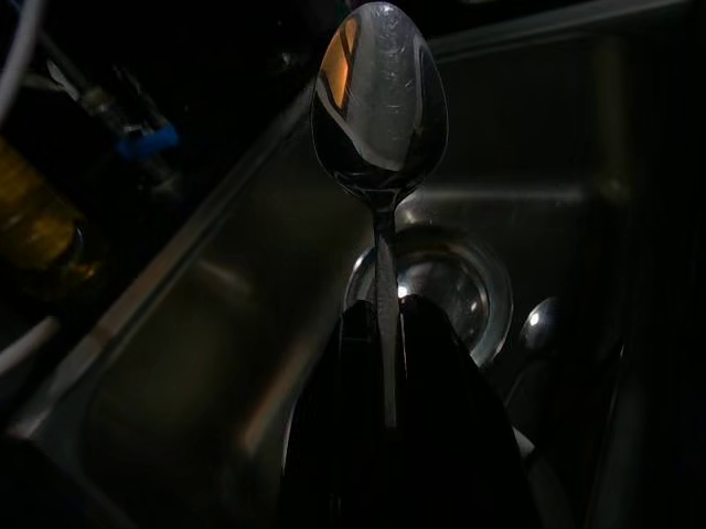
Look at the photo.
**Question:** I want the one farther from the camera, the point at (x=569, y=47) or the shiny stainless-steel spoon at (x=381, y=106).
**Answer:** the point at (x=569, y=47)

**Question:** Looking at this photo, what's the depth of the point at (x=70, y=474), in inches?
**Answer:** 11.6 inches

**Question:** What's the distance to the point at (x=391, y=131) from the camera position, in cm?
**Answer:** 12.2 centimeters

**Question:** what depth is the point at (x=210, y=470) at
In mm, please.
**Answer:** 413 millimeters

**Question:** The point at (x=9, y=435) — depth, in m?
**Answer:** 0.309 meters

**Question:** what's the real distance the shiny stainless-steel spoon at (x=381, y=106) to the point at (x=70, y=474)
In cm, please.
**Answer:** 31.9 centimeters

